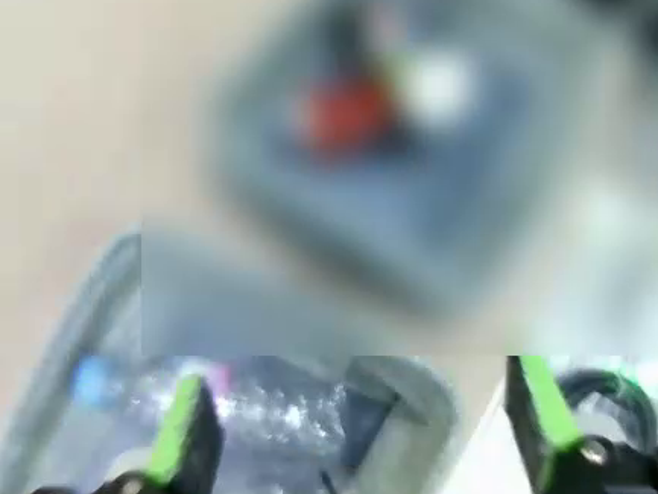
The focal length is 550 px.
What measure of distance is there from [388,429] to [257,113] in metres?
0.253

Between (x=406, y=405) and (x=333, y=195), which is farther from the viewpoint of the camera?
(x=333, y=195)

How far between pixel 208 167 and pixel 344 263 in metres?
0.127

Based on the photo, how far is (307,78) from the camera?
0.437 meters

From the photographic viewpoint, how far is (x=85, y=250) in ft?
1.249

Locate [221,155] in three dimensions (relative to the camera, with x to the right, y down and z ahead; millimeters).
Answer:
(-83, -70, 416)

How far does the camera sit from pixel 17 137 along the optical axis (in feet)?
1.289

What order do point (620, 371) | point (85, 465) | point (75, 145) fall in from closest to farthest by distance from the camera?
point (85, 465), point (75, 145), point (620, 371)

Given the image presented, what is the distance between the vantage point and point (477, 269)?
1.382ft

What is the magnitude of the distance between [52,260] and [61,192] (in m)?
0.054

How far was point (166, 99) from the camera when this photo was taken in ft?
1.389

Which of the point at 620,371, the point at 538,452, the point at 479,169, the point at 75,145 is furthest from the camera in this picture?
the point at 620,371

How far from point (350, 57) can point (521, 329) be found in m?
0.270

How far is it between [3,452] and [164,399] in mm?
121

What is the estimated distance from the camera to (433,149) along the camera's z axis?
0.444m

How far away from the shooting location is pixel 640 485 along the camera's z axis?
0.085m

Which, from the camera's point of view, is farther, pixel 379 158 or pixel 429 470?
pixel 379 158

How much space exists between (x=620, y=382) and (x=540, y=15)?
0.394 m

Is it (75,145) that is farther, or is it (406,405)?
(75,145)

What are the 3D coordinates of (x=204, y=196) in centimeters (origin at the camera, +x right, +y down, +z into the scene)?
(-9.4, -3.7, 40.7)

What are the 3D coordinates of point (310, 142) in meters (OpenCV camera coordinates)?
(-0.014, -0.082, 0.424)

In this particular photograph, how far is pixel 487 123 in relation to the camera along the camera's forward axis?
1.511 ft

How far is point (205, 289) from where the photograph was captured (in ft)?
1.240
